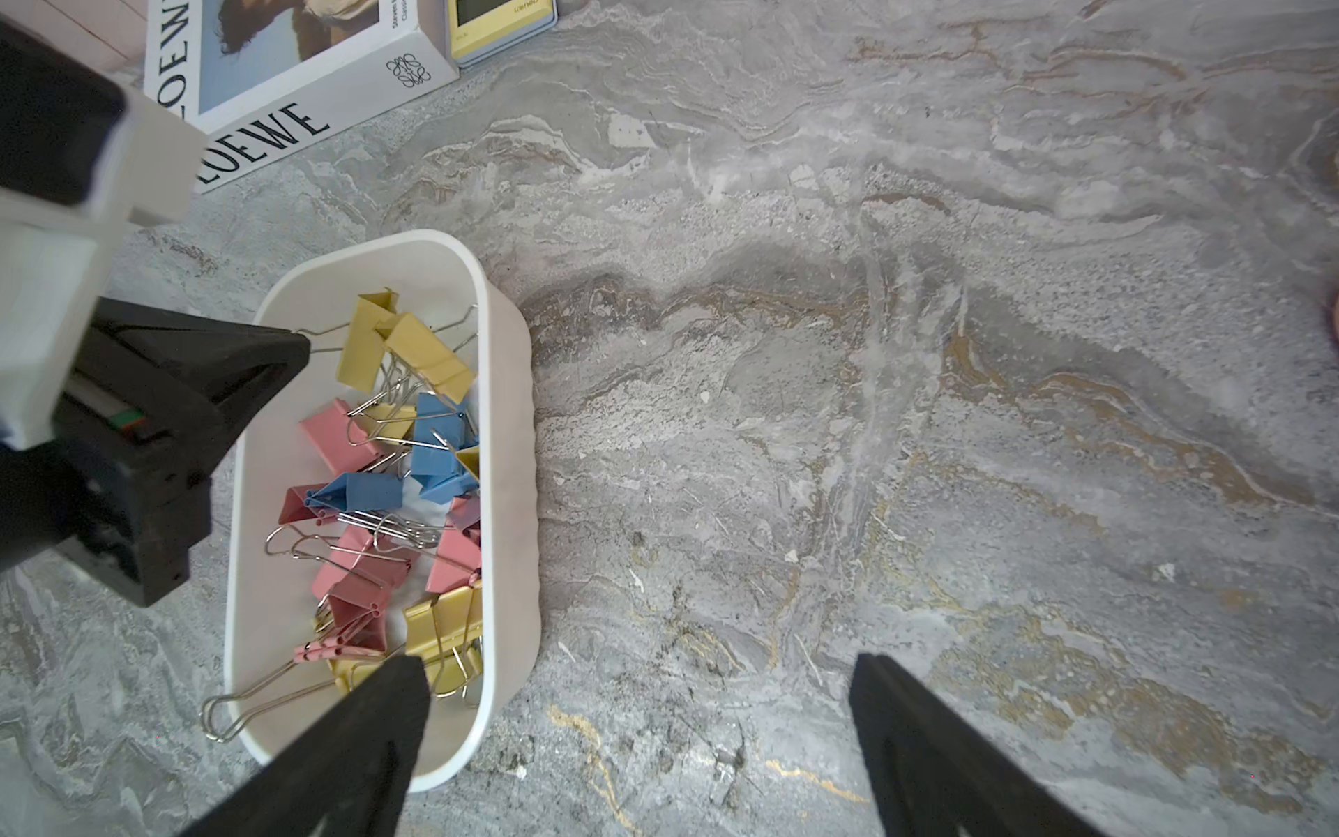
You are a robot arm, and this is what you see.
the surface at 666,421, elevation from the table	0 millimeters
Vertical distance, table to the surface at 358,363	41 millimeters
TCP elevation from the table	154 millimeters
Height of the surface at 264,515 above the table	52 millimeters
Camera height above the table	252 millimeters
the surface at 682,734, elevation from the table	0 millimeters
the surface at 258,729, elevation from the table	58 millimeters
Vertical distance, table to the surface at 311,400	30 millimeters
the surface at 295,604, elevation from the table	33 millimeters
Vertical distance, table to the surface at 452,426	20 millimeters
